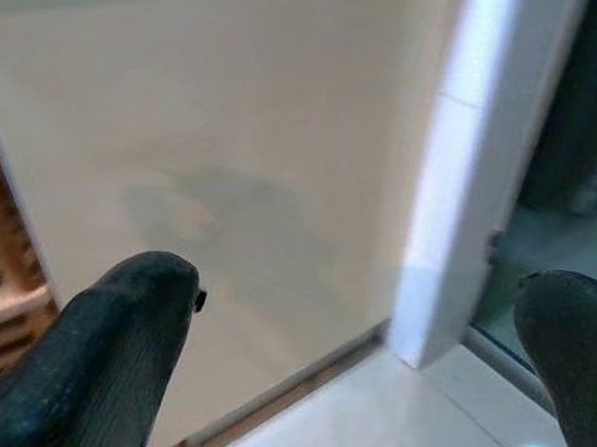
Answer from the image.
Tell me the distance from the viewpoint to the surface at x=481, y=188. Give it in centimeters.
I'd estimate 77.6 centimeters.

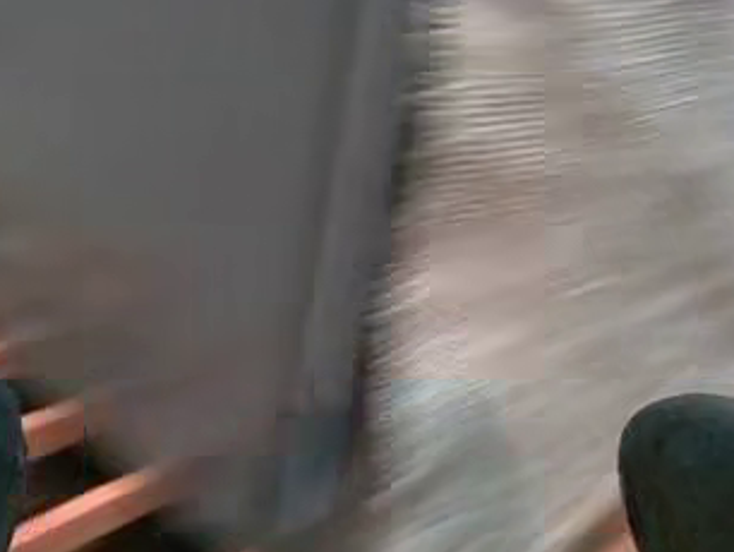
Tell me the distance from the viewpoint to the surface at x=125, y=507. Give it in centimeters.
I'd estimate 26.1 centimeters.

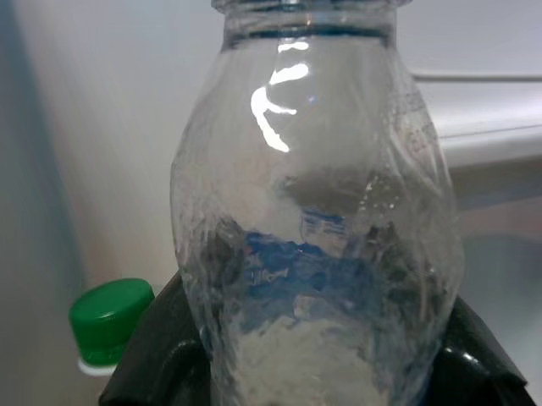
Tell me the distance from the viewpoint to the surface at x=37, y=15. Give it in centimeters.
I'd estimate 13.2 centimeters.

